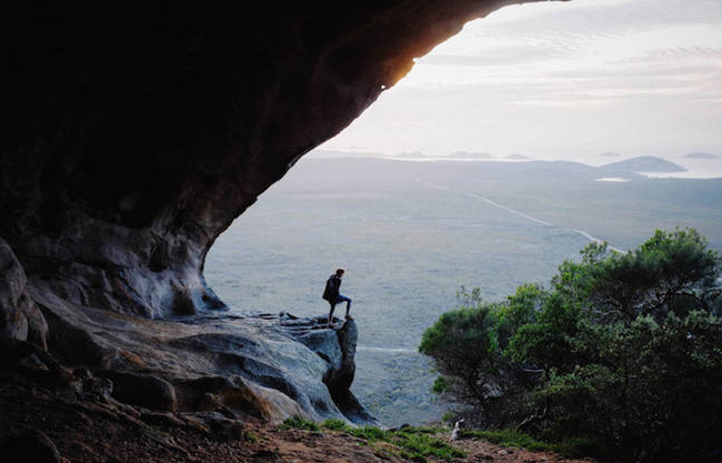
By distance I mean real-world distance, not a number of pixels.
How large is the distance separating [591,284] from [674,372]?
715 centimetres

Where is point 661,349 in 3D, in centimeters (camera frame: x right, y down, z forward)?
(663, 260, 1152)

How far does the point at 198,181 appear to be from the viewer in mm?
19043

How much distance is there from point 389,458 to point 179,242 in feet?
44.9

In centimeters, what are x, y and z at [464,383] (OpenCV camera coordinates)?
(491, 720, 2476)

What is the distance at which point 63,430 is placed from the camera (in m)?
5.59

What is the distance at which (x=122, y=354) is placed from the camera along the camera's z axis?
948cm

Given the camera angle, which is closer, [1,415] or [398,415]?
[1,415]

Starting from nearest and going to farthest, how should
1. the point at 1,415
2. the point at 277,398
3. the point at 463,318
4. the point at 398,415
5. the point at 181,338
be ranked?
the point at 1,415, the point at 277,398, the point at 181,338, the point at 463,318, the point at 398,415

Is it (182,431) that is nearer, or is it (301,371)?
(182,431)

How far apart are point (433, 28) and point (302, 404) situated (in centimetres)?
1129

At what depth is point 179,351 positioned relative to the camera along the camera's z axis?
1182cm

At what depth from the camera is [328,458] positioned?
7508mm

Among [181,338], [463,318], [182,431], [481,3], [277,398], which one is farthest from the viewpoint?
[463,318]

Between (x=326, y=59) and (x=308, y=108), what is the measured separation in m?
2.08

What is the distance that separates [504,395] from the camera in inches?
893

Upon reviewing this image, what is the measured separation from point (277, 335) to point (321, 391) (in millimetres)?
3419

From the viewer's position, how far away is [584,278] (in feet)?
61.3

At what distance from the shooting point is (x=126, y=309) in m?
15.7

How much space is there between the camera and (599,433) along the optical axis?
1262cm

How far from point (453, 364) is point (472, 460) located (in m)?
13.5

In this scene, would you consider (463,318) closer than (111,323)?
No

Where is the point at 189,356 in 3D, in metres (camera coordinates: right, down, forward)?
(-3.82, 2.79, 11.69)
